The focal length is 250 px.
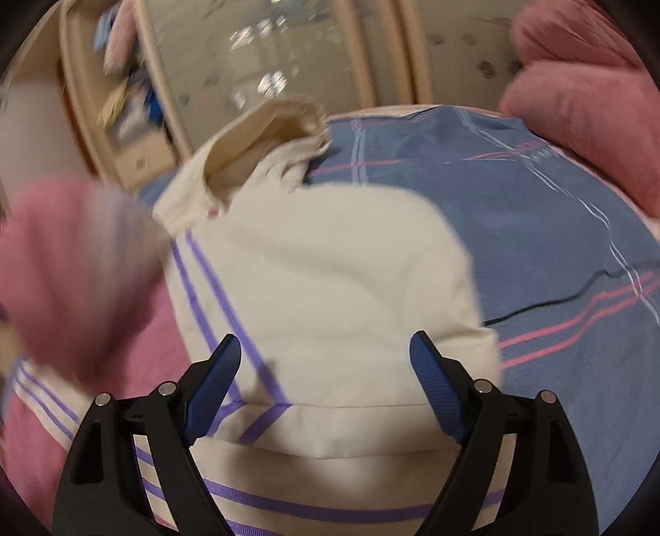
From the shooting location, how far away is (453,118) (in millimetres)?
483

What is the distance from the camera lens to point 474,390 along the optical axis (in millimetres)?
64

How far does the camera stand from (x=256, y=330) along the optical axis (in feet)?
0.47

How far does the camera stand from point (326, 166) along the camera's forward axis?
1.331 ft

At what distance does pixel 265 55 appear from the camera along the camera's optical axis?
24.56 inches

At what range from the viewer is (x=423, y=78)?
65.5cm

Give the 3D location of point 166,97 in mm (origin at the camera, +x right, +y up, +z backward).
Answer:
(-634, 685, -680)

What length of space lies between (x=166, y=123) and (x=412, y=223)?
3.856ft

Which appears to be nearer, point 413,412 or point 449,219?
point 413,412

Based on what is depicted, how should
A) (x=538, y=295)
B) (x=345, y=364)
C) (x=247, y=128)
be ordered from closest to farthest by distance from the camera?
(x=345, y=364) < (x=538, y=295) < (x=247, y=128)

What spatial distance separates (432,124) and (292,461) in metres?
0.63

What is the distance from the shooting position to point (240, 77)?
0.68 m

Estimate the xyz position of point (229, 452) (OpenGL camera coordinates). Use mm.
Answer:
(-49, -94, -97)

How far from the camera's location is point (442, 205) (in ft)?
0.85

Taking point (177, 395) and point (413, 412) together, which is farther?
point (413, 412)

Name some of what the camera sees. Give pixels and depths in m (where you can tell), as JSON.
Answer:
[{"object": "pink sleeve", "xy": [78, 268]}, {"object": "jacket", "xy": [330, 268], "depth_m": 0.158}, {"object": "blue striped cover", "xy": [557, 231]}]

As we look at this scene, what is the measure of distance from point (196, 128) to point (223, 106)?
0.489ft

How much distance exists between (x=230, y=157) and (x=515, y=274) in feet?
1.28
